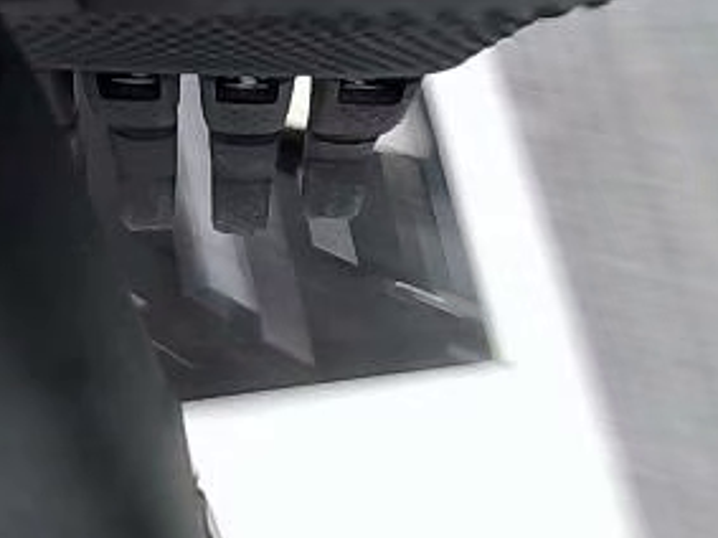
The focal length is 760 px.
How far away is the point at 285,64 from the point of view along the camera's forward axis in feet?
0.263

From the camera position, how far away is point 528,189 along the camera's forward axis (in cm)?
66.3

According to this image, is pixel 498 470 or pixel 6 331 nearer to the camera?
pixel 6 331

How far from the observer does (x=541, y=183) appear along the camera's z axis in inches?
25.91

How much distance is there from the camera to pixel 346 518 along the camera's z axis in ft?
1.179

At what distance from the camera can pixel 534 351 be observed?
617 mm

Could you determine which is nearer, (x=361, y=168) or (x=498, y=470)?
(x=361, y=168)

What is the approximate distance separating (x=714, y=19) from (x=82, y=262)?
2.076ft

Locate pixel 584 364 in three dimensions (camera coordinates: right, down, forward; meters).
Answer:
(0.167, 0.075, 0.630)

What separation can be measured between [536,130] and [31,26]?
0.633 m

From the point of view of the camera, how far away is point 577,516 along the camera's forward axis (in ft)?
1.952

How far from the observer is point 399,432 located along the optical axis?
1.387ft

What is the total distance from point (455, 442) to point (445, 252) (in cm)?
13.3

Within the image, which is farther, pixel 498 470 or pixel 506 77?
pixel 506 77

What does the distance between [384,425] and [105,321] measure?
36.1cm

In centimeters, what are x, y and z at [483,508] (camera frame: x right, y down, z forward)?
(7.2, 14.5, 47.7)

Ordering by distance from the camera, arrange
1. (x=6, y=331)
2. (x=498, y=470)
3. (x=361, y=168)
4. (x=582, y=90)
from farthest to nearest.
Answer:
(x=582, y=90), (x=498, y=470), (x=361, y=168), (x=6, y=331)

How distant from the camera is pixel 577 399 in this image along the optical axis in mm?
633

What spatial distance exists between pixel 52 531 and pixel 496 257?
0.567m

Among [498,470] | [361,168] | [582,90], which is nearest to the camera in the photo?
[361,168]

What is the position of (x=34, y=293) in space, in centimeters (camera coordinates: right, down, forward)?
(-2.3, 0.2, 5.2)

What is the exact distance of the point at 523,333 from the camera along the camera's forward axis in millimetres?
613

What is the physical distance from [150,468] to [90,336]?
0.016 meters
